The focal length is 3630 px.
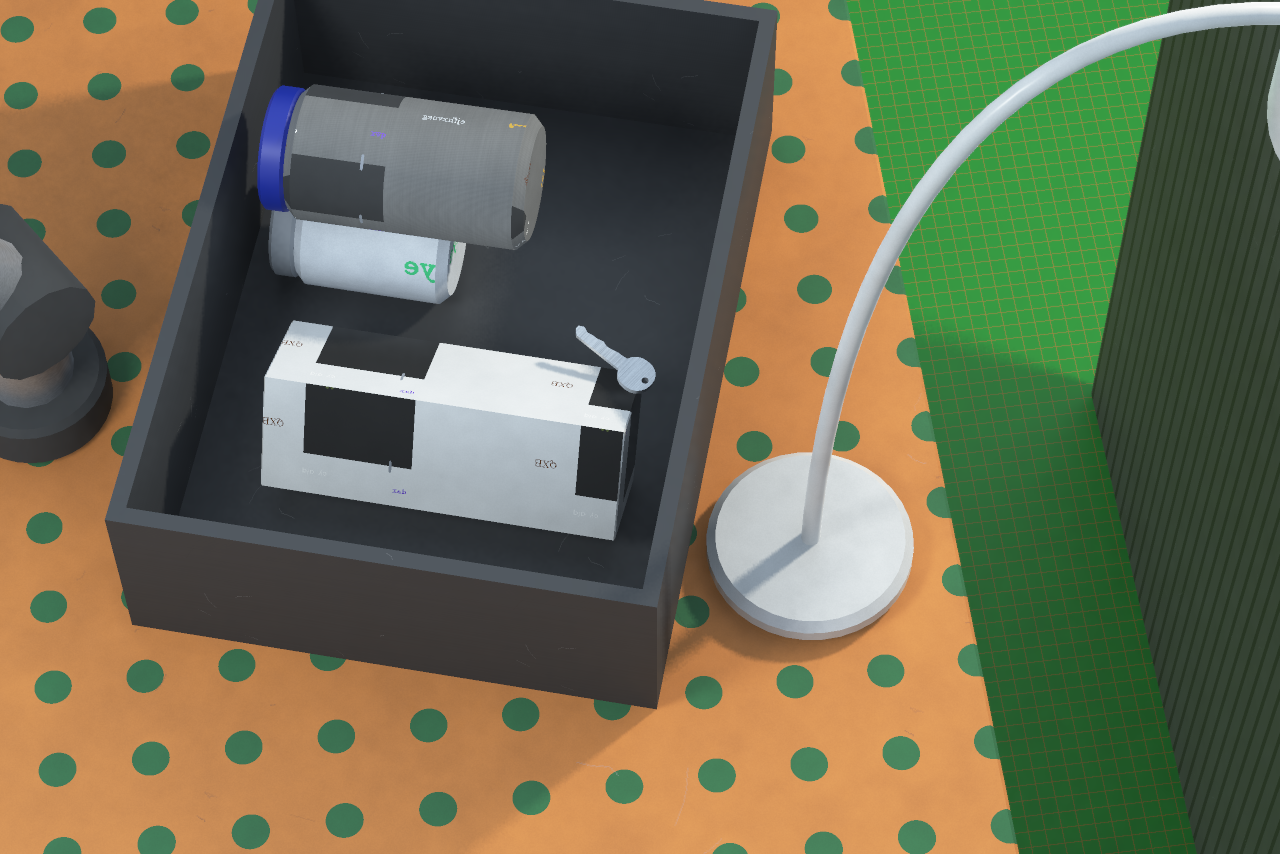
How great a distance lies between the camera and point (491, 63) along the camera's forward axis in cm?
219.4

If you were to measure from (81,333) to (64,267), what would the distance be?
0.140 ft

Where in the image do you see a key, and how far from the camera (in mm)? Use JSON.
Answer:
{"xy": [624, 366], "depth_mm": 2034}

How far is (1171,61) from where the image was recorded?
2746mm

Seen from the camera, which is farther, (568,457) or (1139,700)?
(1139,700)

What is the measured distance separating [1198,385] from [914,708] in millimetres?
834

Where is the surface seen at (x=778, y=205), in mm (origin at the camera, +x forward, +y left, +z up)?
(2190, -84, 134)

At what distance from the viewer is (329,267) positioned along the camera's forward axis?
6.918 ft

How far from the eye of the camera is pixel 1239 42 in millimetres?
2527

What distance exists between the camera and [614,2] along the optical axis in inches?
83.50

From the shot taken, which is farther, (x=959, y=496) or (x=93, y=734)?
(x=959, y=496)

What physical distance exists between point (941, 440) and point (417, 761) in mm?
1264

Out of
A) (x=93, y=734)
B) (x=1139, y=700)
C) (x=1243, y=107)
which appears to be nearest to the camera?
(x=93, y=734)

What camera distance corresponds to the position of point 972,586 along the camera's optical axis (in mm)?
3115

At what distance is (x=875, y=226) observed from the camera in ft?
7.16

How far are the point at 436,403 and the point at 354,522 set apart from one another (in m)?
0.11

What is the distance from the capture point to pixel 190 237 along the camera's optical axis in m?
2.03

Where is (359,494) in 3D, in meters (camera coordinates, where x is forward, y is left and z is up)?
(2.044, 0.158, -0.038)
